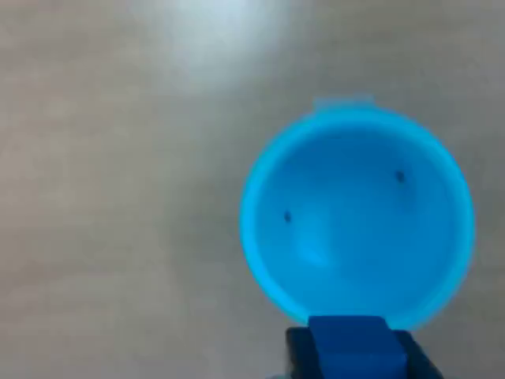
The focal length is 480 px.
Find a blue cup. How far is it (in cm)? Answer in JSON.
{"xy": [357, 211], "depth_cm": 27.9}
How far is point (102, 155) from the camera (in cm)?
29.6
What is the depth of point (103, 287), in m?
0.313
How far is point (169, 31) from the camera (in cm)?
27.8
